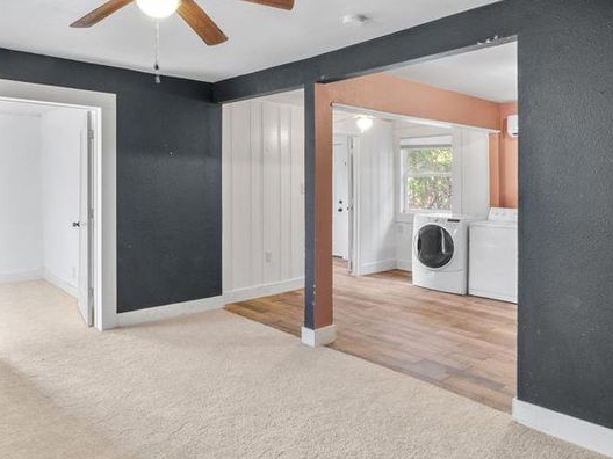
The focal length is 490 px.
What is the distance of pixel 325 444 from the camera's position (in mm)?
2556

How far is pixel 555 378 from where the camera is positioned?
271 centimetres

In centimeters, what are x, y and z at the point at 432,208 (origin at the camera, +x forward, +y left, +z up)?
(729, -183, 34)

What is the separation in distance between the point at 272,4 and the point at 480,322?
12.4 ft

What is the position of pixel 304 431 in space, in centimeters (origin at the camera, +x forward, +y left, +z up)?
(267, 2, -106)

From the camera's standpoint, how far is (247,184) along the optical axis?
540 centimetres

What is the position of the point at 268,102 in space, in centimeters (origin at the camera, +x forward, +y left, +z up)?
(554, 45, 149)

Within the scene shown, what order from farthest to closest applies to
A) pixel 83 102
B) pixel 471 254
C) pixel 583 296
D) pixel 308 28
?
pixel 471 254 > pixel 83 102 > pixel 308 28 > pixel 583 296

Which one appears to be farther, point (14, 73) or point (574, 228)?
point (14, 73)

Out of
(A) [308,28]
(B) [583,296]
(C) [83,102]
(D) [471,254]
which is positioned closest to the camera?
(B) [583,296]

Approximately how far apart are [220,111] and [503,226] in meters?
3.37

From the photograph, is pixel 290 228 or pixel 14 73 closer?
pixel 14 73

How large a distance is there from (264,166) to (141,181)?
1574mm

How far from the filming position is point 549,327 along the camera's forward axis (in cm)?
271

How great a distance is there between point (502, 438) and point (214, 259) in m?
3.19

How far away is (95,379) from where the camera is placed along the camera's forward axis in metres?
3.24

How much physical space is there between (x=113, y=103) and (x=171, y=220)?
1228 mm

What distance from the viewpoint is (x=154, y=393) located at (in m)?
3.06

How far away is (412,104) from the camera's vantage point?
4981 mm

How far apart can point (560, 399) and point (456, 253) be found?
328cm

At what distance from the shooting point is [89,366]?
3.44 m

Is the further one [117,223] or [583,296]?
[117,223]

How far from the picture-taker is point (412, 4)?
9.05 ft
